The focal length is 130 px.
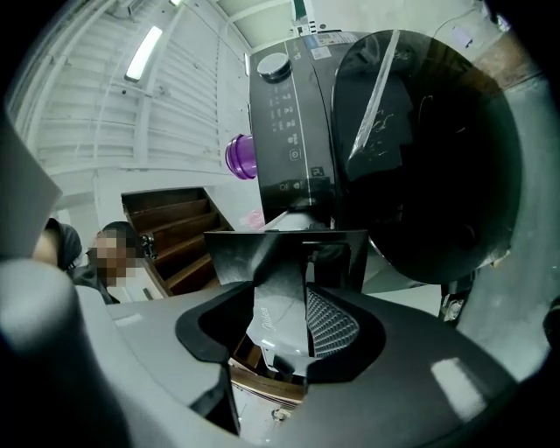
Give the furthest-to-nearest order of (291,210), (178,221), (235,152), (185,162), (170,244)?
(185,162), (178,221), (170,244), (235,152), (291,210)

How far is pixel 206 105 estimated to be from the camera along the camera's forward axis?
187.0cm

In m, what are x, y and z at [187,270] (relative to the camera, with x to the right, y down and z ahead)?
(-0.936, 0.500, 1.108)

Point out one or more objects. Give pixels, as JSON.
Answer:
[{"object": "black washing machine", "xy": [420, 158]}]

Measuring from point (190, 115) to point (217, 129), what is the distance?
2.270ft

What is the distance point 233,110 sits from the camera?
103.70 inches

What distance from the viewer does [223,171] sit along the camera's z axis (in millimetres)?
2195

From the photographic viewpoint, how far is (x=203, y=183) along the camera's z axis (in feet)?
5.802

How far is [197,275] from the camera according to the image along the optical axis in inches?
45.41

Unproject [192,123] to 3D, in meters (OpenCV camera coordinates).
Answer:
(-1.501, -1.616, 1.666)

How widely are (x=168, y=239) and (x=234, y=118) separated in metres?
3.173

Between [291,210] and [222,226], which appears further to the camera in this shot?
[222,226]

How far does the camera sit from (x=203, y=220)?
5.356 feet

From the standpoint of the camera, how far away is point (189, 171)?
1526mm

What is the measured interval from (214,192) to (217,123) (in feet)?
5.203

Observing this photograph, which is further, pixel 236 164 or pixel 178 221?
pixel 178 221

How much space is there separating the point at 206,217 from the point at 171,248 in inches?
26.08

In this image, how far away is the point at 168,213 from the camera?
1.268m
